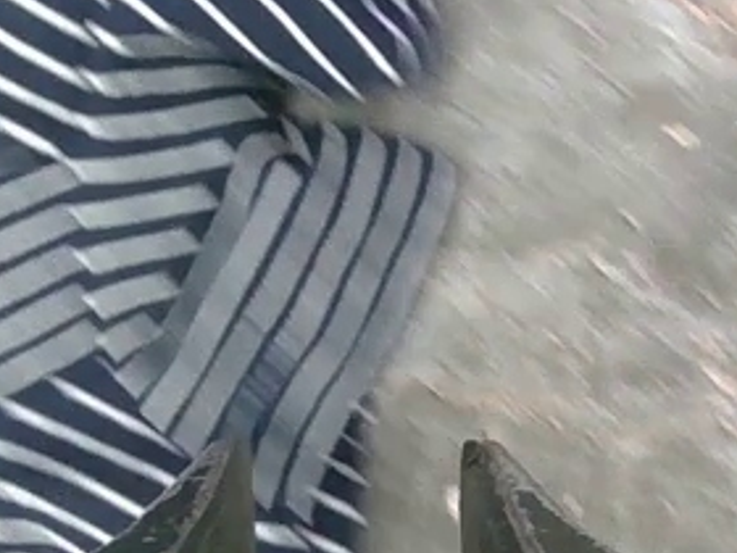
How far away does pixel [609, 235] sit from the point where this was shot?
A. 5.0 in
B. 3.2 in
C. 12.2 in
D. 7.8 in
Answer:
D. 7.8 in
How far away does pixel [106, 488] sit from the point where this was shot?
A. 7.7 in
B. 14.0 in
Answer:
A. 7.7 in
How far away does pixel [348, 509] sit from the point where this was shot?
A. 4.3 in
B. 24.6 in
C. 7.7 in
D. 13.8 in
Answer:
C. 7.7 in
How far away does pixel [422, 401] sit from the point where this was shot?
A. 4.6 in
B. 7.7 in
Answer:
B. 7.7 in
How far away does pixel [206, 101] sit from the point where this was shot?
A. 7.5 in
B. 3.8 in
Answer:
A. 7.5 in
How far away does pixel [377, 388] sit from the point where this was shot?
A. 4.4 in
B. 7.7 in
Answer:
B. 7.7 in
